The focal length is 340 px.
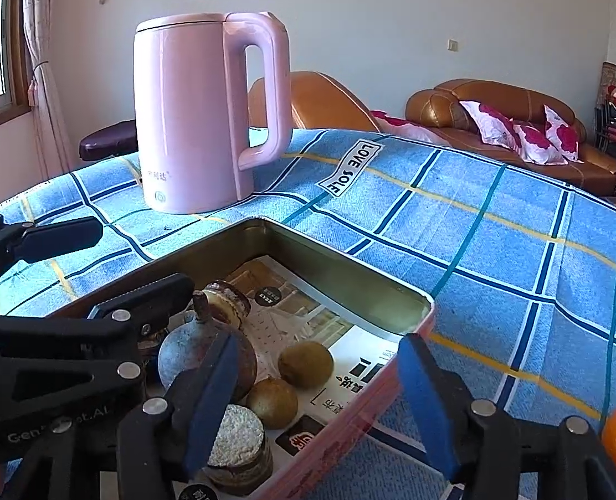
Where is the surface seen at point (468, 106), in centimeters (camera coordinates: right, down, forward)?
(108.8, -98.6, 198.8)

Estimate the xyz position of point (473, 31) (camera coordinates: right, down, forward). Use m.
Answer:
(1.324, -1.771, 2.085)

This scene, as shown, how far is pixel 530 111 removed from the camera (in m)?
2.209

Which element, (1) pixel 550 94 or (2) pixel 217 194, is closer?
(2) pixel 217 194

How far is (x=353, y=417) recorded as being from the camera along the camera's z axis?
11.8 centimetres

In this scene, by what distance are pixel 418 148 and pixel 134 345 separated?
0.361 m

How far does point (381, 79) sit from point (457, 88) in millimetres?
573

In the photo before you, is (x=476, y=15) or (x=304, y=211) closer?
(x=304, y=211)

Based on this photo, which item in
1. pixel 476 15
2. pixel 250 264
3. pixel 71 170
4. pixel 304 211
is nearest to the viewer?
pixel 250 264

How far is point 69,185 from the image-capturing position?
0.360 metres

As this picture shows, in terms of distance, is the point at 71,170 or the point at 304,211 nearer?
the point at 304,211

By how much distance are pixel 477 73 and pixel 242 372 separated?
9.771 ft

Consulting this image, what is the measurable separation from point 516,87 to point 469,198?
2819 millimetres

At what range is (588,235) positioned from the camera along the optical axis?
0.792 feet

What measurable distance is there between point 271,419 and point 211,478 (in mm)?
41

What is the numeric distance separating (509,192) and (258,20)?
30.1cm

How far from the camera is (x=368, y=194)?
34.0 cm

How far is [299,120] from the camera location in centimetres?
103.6

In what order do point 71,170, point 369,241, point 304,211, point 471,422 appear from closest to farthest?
point 471,422
point 369,241
point 304,211
point 71,170

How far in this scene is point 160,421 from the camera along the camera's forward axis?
6.8cm

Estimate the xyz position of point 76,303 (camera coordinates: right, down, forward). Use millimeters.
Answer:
(-134, 31, 162)

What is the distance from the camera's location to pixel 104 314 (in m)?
0.111

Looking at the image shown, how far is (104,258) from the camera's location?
266 mm
